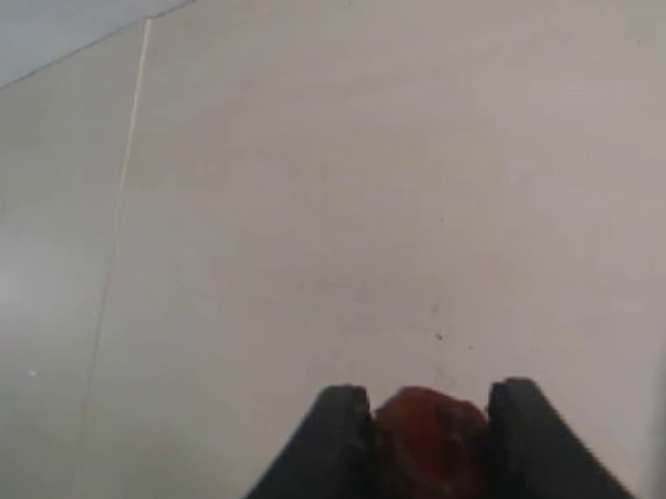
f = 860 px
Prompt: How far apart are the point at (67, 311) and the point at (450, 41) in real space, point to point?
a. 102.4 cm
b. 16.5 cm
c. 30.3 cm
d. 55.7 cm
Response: d. 55.7 cm

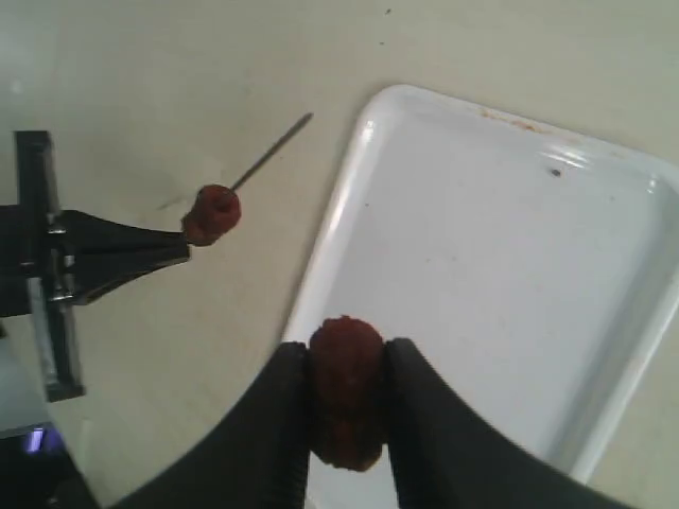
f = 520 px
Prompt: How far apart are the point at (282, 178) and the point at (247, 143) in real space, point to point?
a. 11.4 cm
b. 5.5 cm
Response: b. 5.5 cm

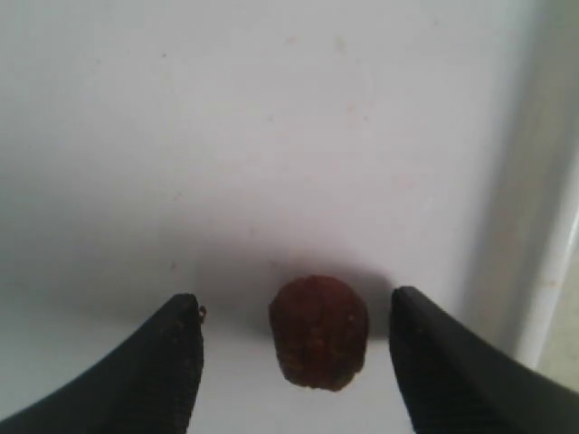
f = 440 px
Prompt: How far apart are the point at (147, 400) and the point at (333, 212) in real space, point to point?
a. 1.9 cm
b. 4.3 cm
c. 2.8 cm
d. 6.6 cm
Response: d. 6.6 cm

